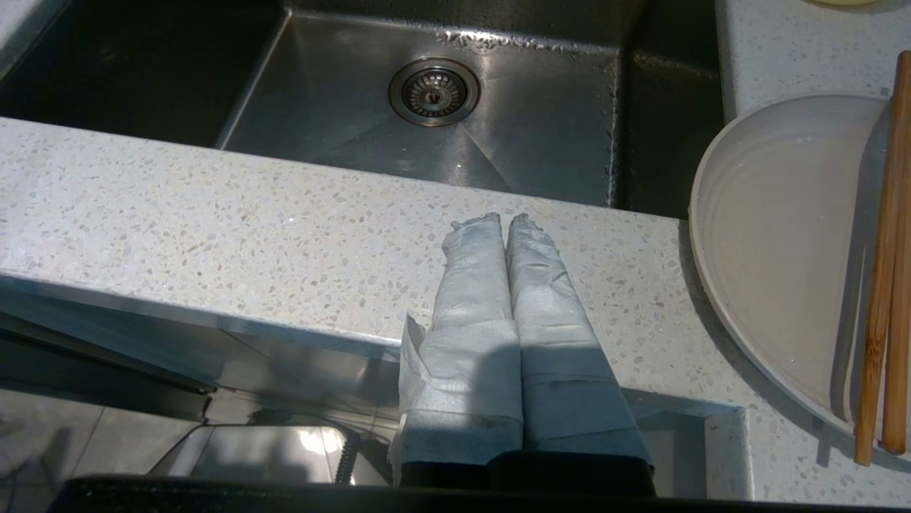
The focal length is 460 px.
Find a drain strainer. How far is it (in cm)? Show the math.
Position in the image: (435, 90)
Edges: (388, 92), (478, 92)
Span in pixels = 478 - 388 = 90 px
True span ≈ 11.7 cm
Distance from the camera = focal length · true span / span in pixels = 460 · 11.7 / 90 = 59.8 cm
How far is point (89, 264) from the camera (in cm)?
25.2
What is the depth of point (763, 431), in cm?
21.4
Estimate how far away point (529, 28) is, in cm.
62.0
